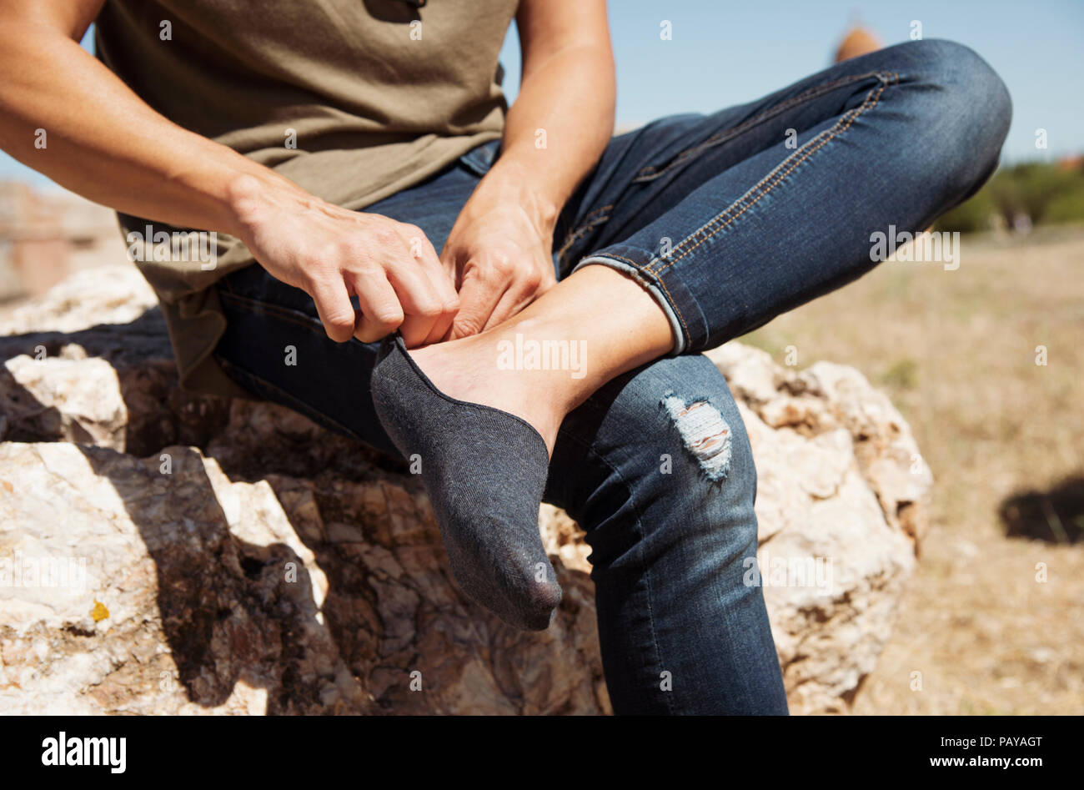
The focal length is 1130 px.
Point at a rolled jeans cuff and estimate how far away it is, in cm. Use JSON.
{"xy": [657, 289], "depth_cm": 88.8}
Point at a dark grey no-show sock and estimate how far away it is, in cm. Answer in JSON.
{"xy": [474, 487], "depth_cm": 78.2}
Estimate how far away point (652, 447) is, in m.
0.872
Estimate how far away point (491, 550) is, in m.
0.757
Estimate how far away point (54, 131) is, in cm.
89.8
